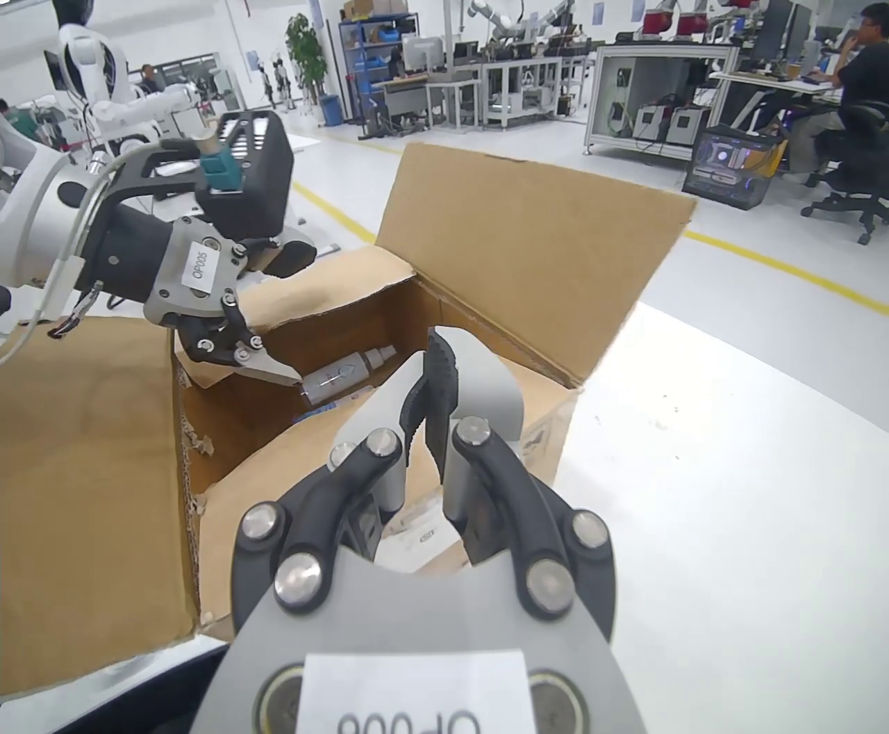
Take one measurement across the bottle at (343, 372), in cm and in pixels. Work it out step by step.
Real size ≈ 12.9 cm
Endpoints: (303, 394), (393, 347)
Apparent size = √((393 - 303)² + (394 - 347)²) = 102 px
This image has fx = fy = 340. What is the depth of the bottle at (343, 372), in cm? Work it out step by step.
Distance = focal length × real size / apparent size = 340 × 12.9 / 102 = 43.0 cm
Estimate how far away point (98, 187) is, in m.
0.158
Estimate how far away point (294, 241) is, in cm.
27.8
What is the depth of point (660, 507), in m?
0.298
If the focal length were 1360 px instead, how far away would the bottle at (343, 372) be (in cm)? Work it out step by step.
Distance = focal length × real size / apparent size = 1360 × 12.9 / 102 = 172.0 cm
